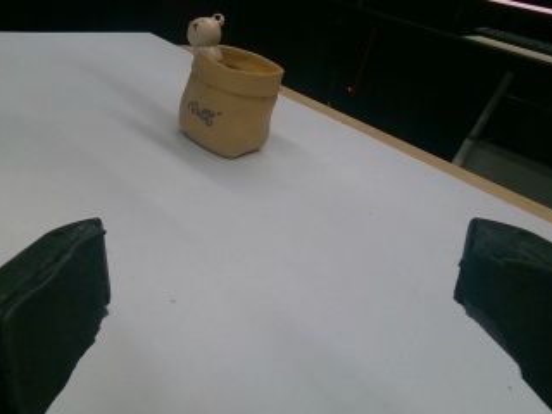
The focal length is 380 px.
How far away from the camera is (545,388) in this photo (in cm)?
7.0

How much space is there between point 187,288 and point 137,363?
49 millimetres

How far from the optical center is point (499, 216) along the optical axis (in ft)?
1.197

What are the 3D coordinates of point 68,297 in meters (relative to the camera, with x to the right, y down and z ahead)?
(-0.040, 0.017, 0.068)

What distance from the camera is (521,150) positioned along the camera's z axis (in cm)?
152.9

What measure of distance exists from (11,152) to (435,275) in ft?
1.027

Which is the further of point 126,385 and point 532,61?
point 532,61

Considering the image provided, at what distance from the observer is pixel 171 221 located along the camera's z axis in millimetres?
241

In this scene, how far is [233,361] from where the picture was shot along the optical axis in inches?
6.72

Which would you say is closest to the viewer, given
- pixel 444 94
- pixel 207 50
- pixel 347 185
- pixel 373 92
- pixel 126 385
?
pixel 126 385

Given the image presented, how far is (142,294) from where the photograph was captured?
188 millimetres

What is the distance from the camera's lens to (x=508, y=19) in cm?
135.7

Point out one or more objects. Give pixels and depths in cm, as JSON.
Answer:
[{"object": "pot", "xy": [230, 102], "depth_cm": 30.2}]

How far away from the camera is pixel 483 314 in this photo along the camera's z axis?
84mm

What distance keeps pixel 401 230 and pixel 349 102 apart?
175.2cm

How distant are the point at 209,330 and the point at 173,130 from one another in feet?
0.745

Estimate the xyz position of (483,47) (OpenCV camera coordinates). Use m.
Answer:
(0.527, -0.406, 0.985)

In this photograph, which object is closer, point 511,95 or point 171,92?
point 171,92
